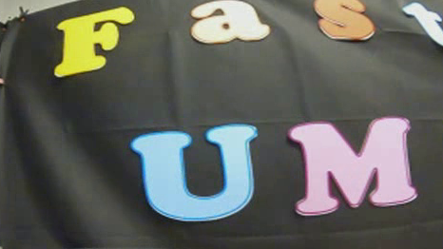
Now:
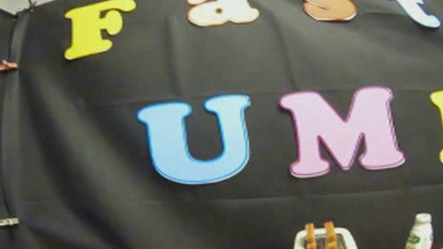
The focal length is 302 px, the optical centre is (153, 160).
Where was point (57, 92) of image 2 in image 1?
[45, 114]
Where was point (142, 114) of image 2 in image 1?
[136, 143]
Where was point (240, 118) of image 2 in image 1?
[245, 151]
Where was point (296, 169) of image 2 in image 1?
[302, 207]
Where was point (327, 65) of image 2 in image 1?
[341, 90]
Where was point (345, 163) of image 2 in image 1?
[355, 201]
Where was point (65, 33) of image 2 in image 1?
[56, 47]
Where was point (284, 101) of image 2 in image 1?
[294, 132]
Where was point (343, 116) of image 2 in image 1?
[356, 149]
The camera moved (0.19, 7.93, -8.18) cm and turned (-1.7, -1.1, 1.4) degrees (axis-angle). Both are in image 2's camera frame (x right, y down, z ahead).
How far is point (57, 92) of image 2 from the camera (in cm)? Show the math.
Same point in image 1: (45, 114)
Lens distortion: too large to triangulate
Depth by eye ≈ 101.6 cm
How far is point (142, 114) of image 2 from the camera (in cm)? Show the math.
Same point in image 1: (136, 143)
Lens distortion: too large to triangulate
Depth by eye ≈ 92.7 cm
